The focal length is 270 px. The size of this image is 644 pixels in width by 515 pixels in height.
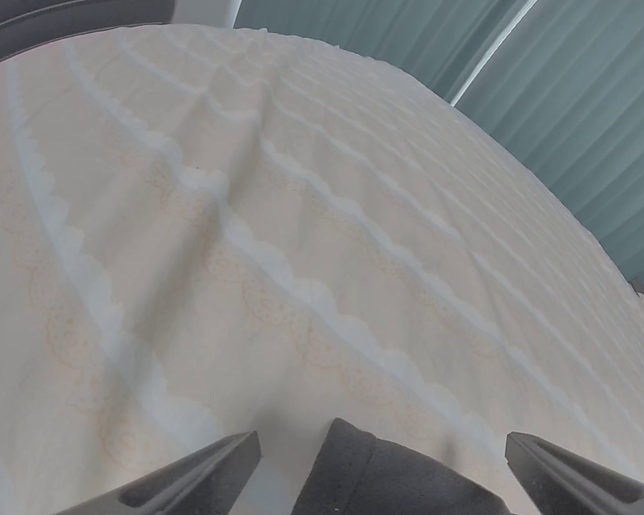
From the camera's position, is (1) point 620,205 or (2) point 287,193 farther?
(1) point 620,205

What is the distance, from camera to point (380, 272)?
16.2 centimetres

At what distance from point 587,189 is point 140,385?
1642mm

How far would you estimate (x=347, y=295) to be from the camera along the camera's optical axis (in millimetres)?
142

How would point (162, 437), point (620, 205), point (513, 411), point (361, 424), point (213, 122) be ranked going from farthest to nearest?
point (620, 205), point (213, 122), point (513, 411), point (361, 424), point (162, 437)

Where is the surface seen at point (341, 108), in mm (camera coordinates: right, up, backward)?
(19, 194, -340)

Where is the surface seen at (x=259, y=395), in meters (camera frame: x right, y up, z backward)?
(-0.026, -0.051, -0.096)

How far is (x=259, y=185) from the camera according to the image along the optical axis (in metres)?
0.178

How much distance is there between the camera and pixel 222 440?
0.074 m

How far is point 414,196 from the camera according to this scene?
249 mm

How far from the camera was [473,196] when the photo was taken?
32.5 cm

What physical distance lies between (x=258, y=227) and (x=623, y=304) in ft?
2.838

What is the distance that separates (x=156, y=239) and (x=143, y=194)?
0.117 feet

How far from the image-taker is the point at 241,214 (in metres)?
0.155

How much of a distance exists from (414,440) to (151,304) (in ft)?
0.416

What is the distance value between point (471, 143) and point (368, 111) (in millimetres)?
334

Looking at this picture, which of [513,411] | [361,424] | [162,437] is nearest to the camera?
[162,437]

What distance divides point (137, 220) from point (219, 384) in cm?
9.2

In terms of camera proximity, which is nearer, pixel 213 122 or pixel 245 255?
pixel 245 255

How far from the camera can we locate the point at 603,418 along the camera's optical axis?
0.473 feet

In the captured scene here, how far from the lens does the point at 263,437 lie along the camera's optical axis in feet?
0.281

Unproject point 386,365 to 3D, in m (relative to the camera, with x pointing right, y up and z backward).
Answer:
(0.030, -0.052, -0.122)
